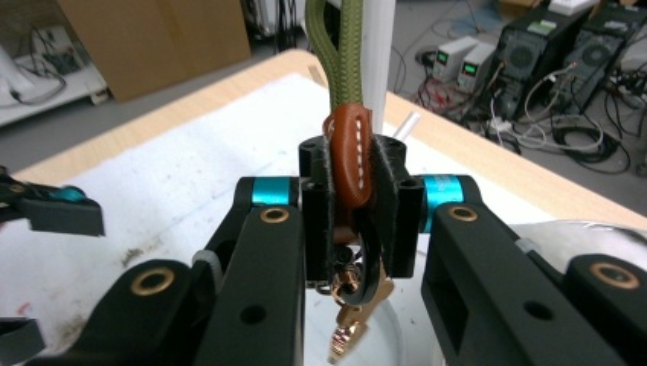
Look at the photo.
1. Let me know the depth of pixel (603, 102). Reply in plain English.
Along the camera's viewing axis, pixel (603, 102) is 5 ft out.
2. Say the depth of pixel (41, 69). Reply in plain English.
In this image, the depth of pixel (41, 69) is roughly 5 ft.
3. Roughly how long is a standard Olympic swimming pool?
50 metres
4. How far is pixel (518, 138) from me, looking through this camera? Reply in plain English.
The distance from the camera to pixel (518, 138) comes out to 4 ft.
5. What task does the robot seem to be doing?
It seems to be gripping and lifting a cord lanyard with a metal clasp.
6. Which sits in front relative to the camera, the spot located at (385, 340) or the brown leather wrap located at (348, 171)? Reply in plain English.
Depth-wise, of the spot located at (385, 340) and the brown leather wrap located at (348, 171), the nearer is the brown leather wrap.
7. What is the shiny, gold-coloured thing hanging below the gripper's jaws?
A metal clasp or clip
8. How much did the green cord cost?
Can't tell from the photo
